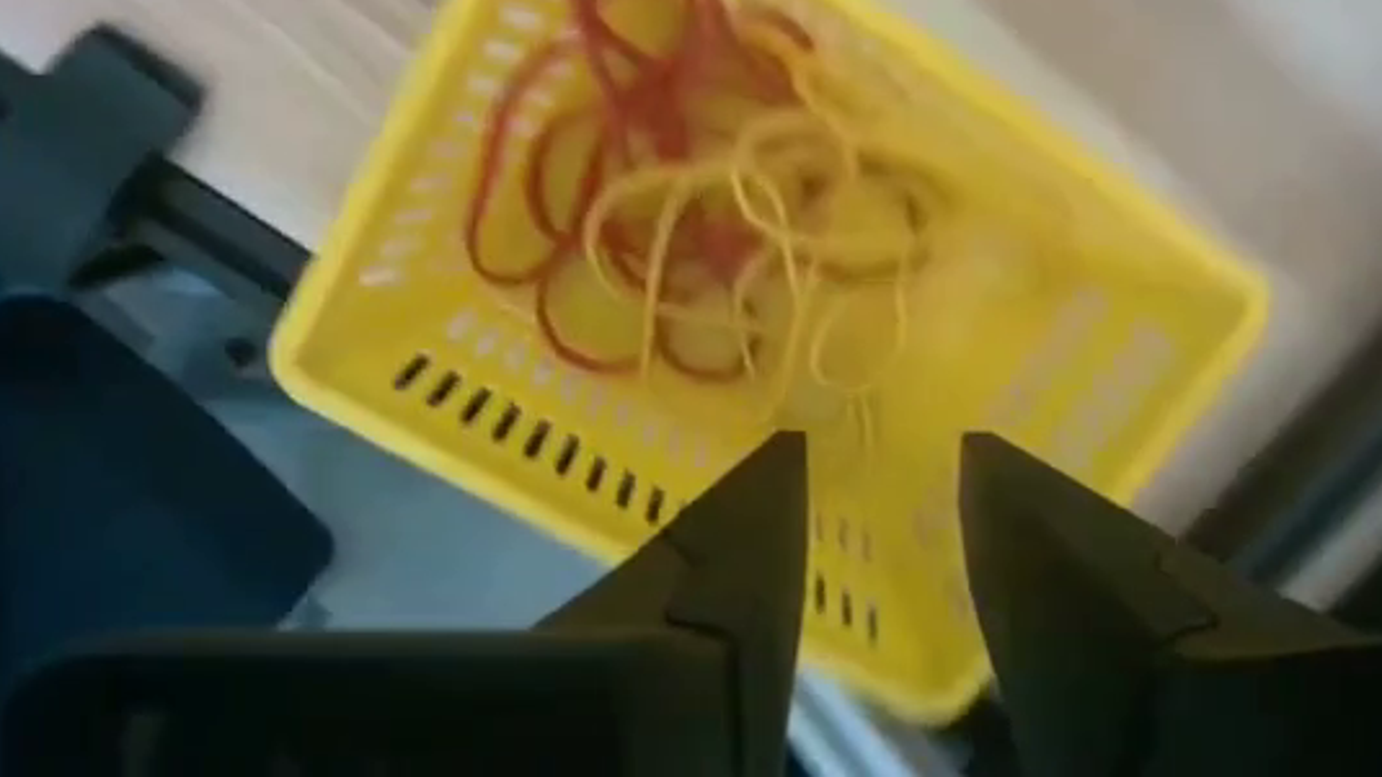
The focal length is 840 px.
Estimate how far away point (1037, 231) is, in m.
0.204
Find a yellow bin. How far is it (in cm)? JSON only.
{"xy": [1062, 403], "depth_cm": 18.9}
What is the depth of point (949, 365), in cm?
21.4
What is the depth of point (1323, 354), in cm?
22.6
